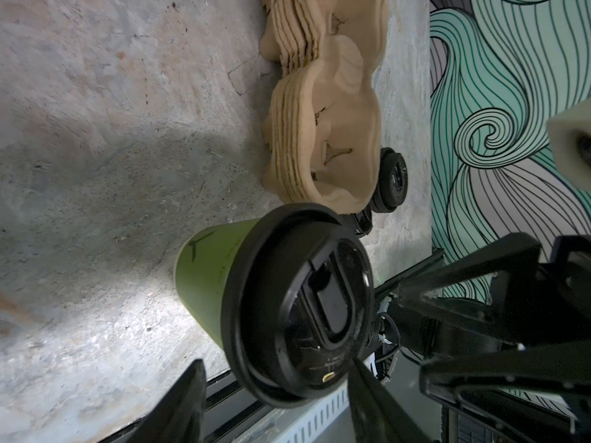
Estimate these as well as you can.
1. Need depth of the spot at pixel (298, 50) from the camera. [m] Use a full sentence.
The spot at pixel (298, 50) lies at roughly 0.193 metres from the camera.
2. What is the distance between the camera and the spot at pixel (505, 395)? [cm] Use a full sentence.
The range from the camera to the spot at pixel (505, 395) is 11.4 centimetres.
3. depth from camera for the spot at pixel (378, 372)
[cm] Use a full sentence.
The range from the camera to the spot at pixel (378, 372) is 40.0 centimetres.
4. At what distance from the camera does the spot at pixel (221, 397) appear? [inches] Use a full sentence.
From the lens, the spot at pixel (221, 397) is about 8.1 inches away.
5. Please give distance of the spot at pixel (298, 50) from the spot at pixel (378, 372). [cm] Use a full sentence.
A straight line from the spot at pixel (298, 50) to the spot at pixel (378, 372) would be 42.4 centimetres long.
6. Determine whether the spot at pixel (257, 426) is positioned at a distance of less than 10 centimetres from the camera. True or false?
false
